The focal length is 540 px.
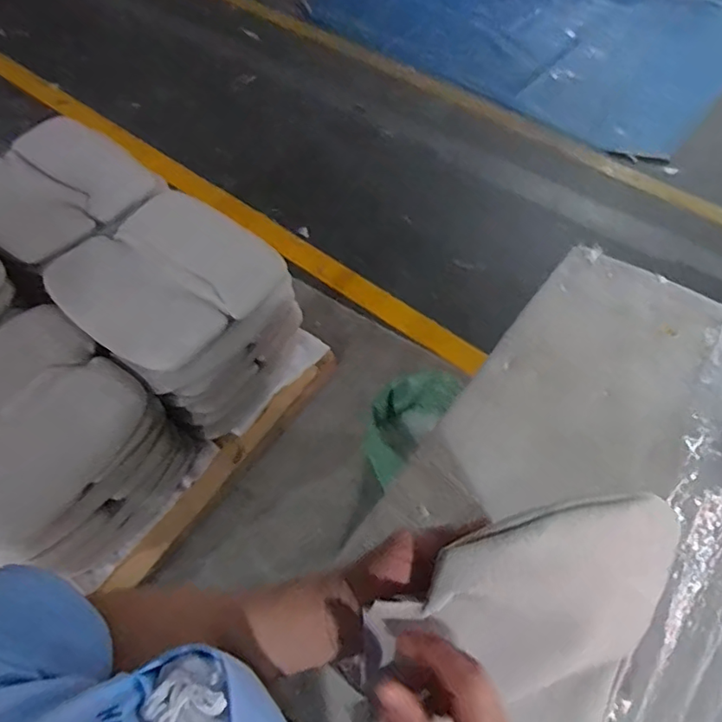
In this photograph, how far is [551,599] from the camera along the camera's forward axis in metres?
0.374

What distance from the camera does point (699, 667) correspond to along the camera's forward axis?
0.651 meters

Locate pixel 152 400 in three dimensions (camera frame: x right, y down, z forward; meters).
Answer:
(-0.453, 0.086, 1.166)

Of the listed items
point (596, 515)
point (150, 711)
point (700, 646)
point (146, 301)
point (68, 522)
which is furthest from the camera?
point (146, 301)

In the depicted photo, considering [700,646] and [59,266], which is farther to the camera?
[59,266]

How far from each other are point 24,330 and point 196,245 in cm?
42.2

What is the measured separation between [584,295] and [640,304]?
0.323 ft

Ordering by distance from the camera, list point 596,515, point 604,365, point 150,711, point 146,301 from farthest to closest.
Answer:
point 146,301
point 604,365
point 596,515
point 150,711

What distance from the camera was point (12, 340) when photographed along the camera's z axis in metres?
1.160

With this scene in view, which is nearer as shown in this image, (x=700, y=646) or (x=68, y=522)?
(x=700, y=646)

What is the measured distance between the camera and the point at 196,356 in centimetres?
117.2

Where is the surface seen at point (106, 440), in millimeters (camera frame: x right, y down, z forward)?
(-530, 165, 1117)

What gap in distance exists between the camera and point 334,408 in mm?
1642

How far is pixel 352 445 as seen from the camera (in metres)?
1.603

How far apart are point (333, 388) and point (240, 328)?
1.593ft

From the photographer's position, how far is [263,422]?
5.116 ft

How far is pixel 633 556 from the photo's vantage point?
382mm

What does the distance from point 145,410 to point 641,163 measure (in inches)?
95.37

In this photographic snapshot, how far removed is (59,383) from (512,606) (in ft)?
3.531

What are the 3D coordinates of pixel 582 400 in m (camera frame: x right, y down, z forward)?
(0.352, 0.063, 0.851)

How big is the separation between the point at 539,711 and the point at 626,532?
0.967 ft

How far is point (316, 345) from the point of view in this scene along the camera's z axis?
5.369 feet

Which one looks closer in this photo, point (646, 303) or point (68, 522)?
point (646, 303)
